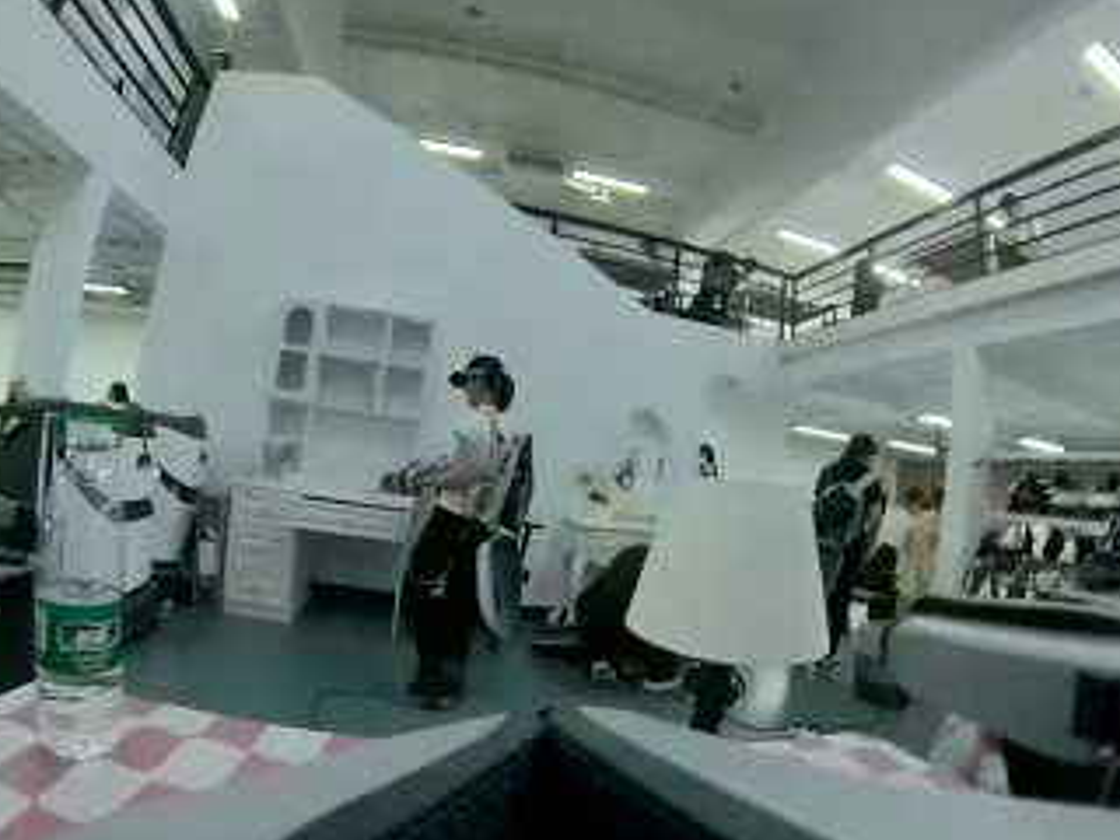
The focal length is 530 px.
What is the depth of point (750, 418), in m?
6.547
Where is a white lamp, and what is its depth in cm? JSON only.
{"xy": [736, 586], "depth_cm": 46.5}
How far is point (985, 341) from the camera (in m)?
3.081
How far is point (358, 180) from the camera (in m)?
3.260
